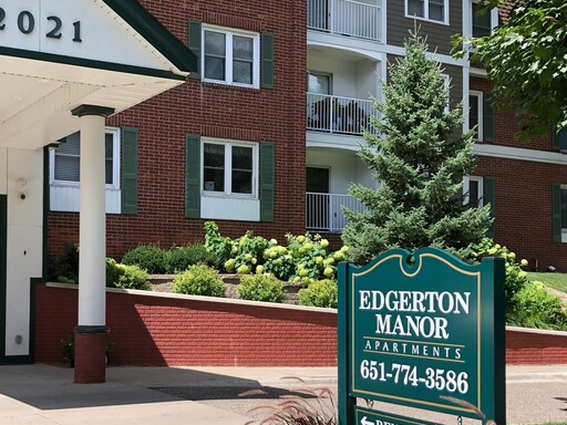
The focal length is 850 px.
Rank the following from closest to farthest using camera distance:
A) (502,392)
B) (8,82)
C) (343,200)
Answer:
(502,392)
(8,82)
(343,200)

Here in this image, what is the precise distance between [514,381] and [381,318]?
10.2 metres

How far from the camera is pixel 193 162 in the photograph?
20.5 m

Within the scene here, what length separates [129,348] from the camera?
15.5m

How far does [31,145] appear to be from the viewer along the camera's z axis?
50.9ft

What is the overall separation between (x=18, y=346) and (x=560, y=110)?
10337mm

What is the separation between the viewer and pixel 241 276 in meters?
17.8

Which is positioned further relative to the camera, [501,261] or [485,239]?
[485,239]

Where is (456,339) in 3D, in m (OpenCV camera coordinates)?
(0.94, 0.70, 4.73)

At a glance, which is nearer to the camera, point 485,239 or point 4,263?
point 4,263

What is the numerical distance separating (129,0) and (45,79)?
1601mm

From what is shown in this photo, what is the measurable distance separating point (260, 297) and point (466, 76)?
1069cm

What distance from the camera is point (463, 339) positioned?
4693 millimetres

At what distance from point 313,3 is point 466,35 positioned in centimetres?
528

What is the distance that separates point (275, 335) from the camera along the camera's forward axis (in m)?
16.4

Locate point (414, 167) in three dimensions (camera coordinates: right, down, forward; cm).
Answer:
(310, -105, 2083)

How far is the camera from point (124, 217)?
1935 cm

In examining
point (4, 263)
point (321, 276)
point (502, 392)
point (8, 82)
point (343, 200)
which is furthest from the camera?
point (343, 200)

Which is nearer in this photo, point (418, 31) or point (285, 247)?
point (285, 247)

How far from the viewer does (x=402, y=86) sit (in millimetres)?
21231

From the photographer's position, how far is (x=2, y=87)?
12.2m

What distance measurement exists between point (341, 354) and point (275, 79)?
17.3m

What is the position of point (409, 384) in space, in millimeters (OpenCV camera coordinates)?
(733, 1010, 5003)
